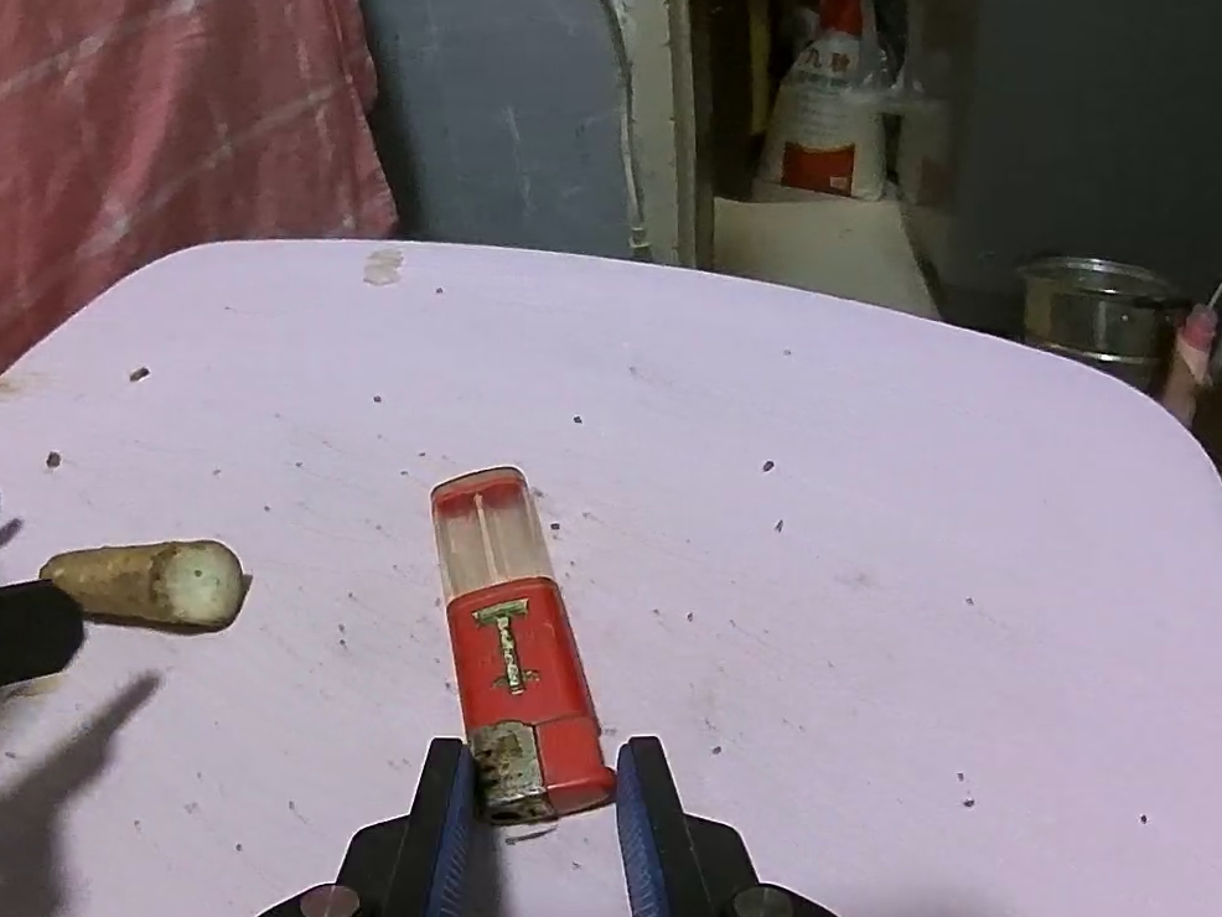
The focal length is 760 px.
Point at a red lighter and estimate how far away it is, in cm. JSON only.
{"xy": [529, 718], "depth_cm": 12.9}
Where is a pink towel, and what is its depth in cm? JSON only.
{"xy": [20, 74], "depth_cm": 25.6}
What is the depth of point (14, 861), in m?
0.123
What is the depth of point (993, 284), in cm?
88.7
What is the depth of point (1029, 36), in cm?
60.6
